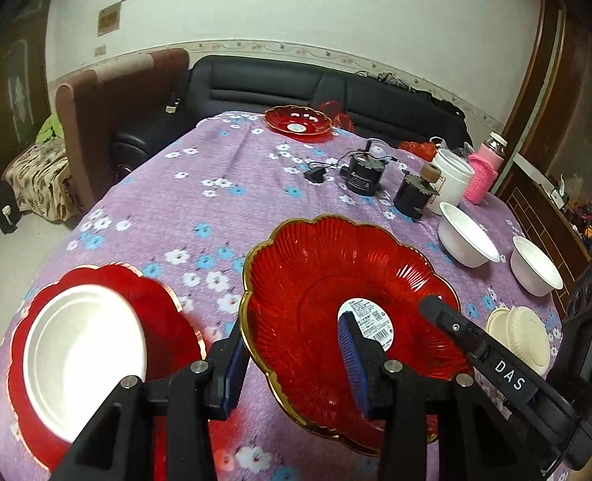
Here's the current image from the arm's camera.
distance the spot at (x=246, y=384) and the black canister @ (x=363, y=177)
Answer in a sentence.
The spot at (x=246, y=384) and the black canister @ (x=363, y=177) sit about 33.7cm from each other.
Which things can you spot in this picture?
I can see red and white dishes, a pink bottle, small black devices with wires, a patterned tablecloth, a sofa and black robot grippers.
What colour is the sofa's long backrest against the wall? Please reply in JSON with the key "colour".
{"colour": "black"}
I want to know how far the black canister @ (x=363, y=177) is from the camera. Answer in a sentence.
Seen from the camera, the black canister @ (x=363, y=177) lies at a depth of 38.1cm.
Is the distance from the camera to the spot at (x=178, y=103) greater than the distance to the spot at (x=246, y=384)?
yes
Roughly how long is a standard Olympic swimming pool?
50 metres
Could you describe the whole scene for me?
A table covered with a floral cloth stands in what looks like a living room, with a sofa along the wall behind it. Shiny dishes and plain bowls are spread over the table, along with a bottle and some small wired devices. Dark robot grippers reach in from the bottom and right side of the view.
